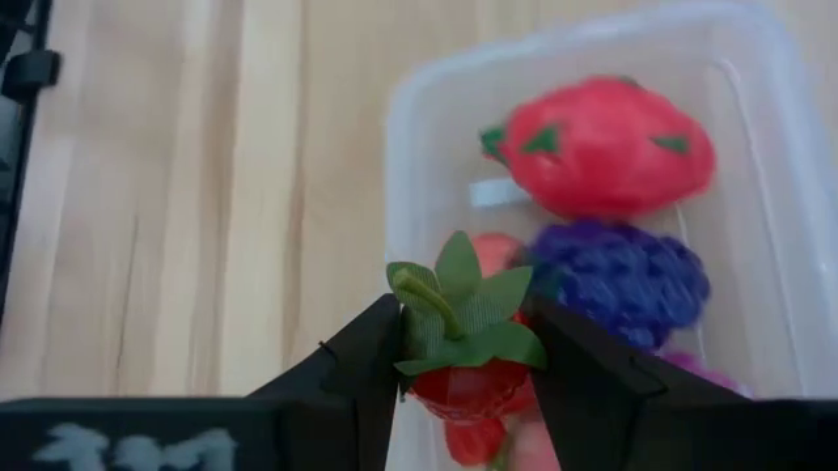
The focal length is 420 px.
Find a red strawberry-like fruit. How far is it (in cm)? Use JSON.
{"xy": [606, 152], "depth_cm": 13.1}
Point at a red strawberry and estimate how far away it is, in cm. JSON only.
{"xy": [475, 440], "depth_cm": 13.7}
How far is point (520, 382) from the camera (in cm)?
8.8
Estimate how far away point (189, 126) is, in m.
0.256
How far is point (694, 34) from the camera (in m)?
0.129
